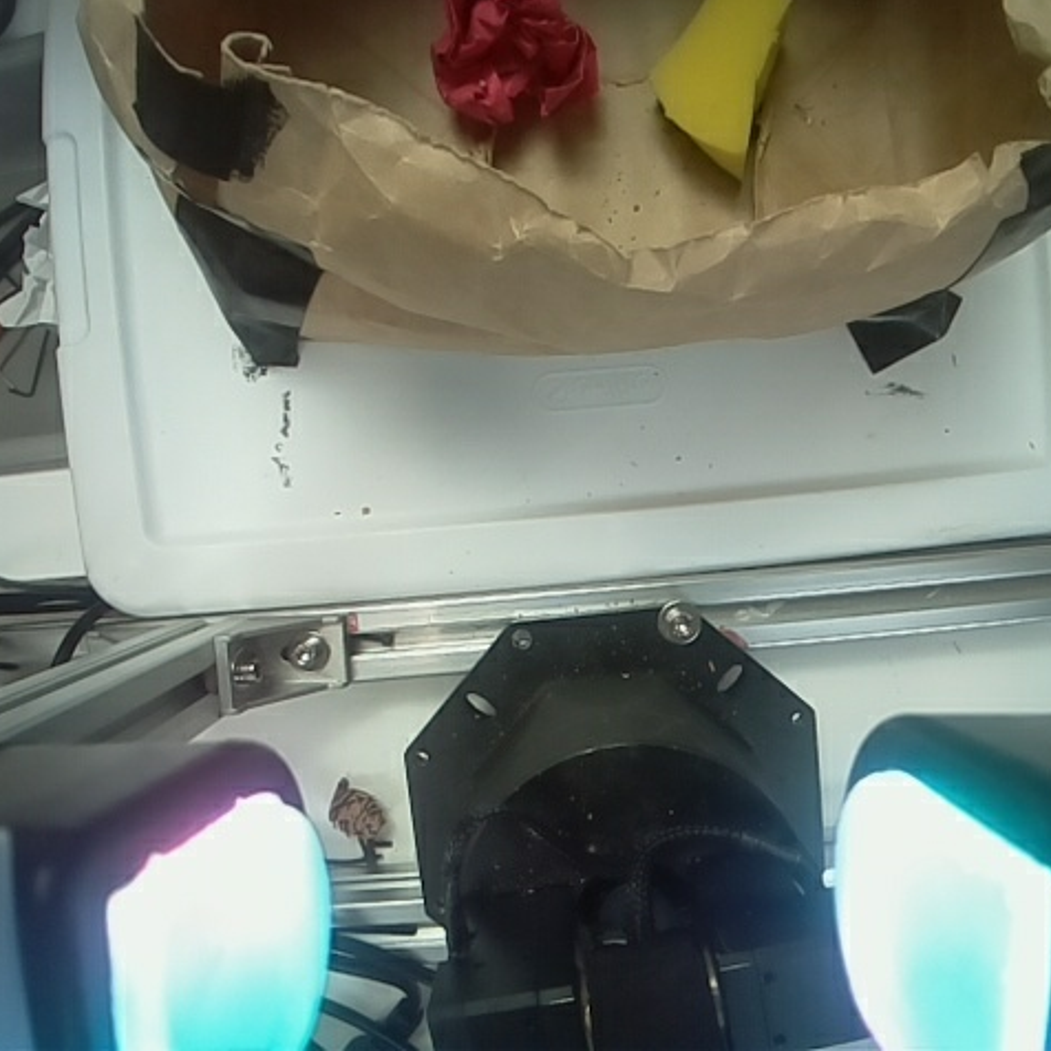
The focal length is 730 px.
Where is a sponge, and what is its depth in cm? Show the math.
Pixel: (723, 76)
Edge pixels: (663, 59), (765, 87)
Apparent span = √((765 - 663)² + (87 - 59)²) = 106 px
Actual span ≈ 3.7 cm
Depth = focal length · actual span / apparent span = 730 · 3.7 / 106 = 25.5 cm
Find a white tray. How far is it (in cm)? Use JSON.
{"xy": [586, 455], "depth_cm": 28.5}
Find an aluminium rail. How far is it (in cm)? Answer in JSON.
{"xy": [762, 617], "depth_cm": 28.5}
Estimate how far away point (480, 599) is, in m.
0.286
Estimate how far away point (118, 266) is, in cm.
28.2
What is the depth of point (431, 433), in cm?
28.5
